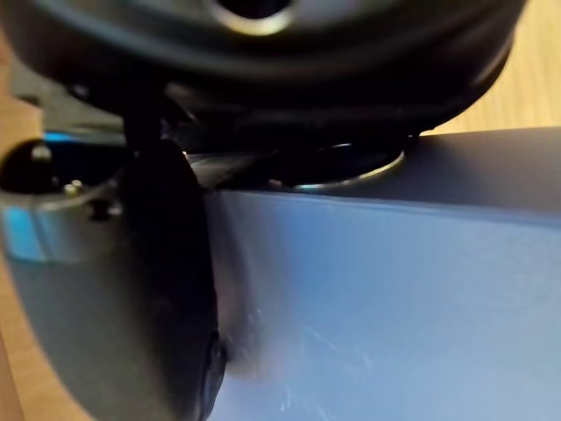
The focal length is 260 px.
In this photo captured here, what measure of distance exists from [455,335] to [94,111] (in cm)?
6.5

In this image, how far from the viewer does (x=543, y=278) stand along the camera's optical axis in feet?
0.122

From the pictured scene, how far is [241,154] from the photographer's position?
0.072 meters

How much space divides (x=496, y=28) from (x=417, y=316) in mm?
45

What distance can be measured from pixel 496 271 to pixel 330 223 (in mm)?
24

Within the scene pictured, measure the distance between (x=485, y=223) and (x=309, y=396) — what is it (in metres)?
0.051

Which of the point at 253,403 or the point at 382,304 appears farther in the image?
the point at 253,403

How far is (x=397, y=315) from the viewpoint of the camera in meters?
0.044

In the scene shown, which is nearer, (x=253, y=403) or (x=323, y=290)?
(x=323, y=290)

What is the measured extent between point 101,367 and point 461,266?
0.068 m

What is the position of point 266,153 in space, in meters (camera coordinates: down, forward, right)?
(-0.015, 0.069, -0.005)

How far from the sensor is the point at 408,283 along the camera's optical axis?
42mm

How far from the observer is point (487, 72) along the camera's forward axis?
48 mm

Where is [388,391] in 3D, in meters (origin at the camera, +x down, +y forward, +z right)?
(0.033, 0.048, 0.019)

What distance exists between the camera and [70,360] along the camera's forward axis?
52mm

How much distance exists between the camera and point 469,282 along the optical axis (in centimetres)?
3.8

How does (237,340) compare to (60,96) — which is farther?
(237,340)

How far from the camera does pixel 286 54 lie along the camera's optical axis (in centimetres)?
3.8

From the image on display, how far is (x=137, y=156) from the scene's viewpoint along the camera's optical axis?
43mm

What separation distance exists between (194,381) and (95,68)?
0.210 feet

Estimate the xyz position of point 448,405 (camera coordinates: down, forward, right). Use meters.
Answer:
(0.032, 0.043, 0.026)
